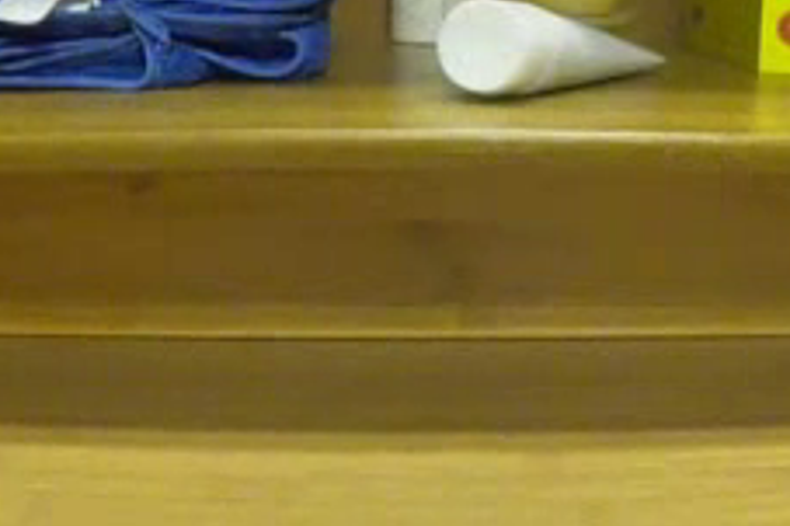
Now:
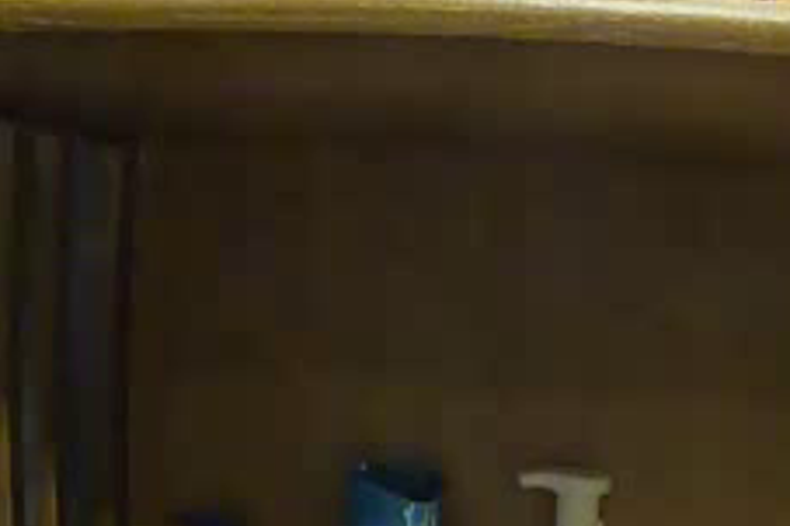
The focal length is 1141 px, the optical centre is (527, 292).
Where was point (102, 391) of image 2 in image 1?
out of view
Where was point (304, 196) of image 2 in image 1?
out of view
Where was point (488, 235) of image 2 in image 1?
out of view
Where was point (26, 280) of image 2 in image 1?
out of view
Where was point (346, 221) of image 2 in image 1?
out of view
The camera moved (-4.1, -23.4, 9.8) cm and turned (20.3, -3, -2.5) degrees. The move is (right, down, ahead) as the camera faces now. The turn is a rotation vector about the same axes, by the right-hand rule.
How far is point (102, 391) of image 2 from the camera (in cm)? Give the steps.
In image 1: out of view, so can't triangulate
Depth ≈ 60.4 cm
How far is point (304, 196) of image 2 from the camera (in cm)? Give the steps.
In image 1: out of view, so can't triangulate
Depth ≈ 64.3 cm
